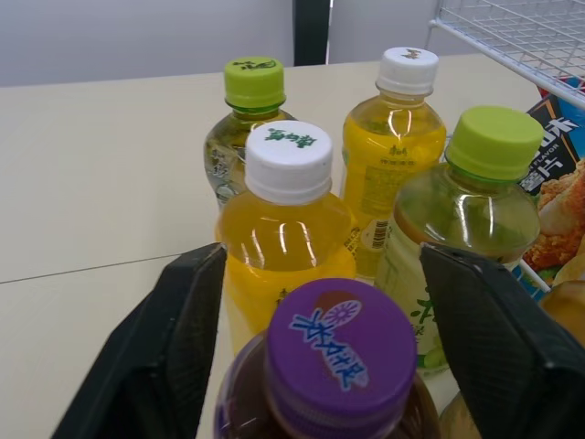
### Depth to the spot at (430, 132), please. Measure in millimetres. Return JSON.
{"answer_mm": 198}

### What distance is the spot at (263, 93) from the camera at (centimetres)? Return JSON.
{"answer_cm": 17.3}

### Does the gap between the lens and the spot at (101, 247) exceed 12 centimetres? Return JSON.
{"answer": true}

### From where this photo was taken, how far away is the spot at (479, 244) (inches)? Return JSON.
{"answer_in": 5.4}

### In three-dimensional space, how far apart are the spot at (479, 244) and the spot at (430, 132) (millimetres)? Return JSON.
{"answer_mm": 84}

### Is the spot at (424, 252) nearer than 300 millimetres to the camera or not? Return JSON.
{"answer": true}

